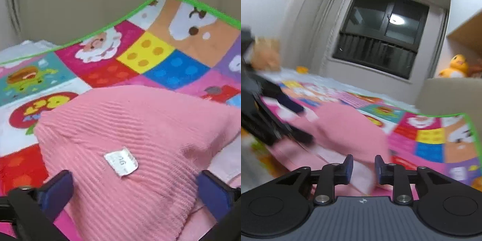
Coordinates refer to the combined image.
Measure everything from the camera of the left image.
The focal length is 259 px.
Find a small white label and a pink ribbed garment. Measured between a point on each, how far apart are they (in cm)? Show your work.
Small white label: pixel (120, 162), depth ≈ 15.8 cm
Pink ribbed garment: pixel (133, 139), depth ≈ 17.0 cm
Gap in the image plane ≈ 1.5 cm
Depth gap = 17.0 - 15.8 = 1.2 cm
Straight-line distance = √(gap in the image plane² + depth gap²) = √(1.5² + 1.2²) = 1.9 cm
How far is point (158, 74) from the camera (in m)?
0.486
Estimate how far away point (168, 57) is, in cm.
51.4
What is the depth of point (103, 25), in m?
0.759
